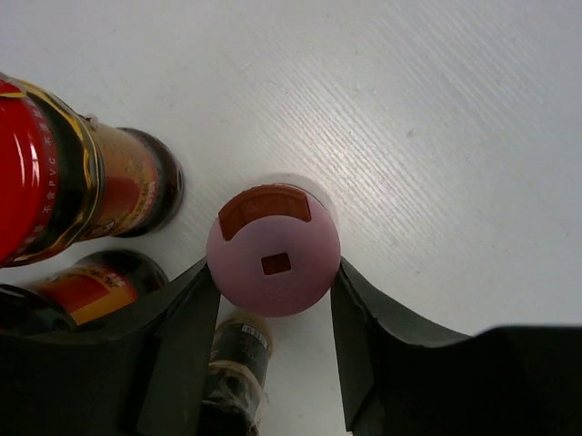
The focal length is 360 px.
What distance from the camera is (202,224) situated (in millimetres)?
233

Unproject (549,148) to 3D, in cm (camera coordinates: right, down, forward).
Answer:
(16.5, -4.8, 22.5)

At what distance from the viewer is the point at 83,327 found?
0.245 ft

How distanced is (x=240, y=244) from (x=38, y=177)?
6.1 cm

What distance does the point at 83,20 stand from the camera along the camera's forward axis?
0.737ft

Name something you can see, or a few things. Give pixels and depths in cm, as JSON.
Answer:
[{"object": "pink-capped bottle", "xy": [274, 245], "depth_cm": 12.0}, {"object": "counter", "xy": [436, 109], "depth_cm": 22.5}]

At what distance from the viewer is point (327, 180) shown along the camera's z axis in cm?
22.9

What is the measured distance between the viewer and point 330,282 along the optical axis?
0.408ft

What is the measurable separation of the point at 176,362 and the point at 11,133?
7.7 centimetres

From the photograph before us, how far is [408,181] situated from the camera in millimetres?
229

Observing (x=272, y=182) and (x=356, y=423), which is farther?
(x=272, y=182)

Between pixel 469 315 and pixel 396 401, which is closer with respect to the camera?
pixel 396 401

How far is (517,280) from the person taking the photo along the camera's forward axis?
23.2 centimetres

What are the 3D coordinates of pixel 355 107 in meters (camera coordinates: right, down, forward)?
(0.041, -0.074, 0.226)

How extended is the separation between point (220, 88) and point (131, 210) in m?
0.103

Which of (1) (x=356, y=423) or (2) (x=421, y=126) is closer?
(1) (x=356, y=423)

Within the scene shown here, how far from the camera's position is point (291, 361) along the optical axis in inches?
9.39

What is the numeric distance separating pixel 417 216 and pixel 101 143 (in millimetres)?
183
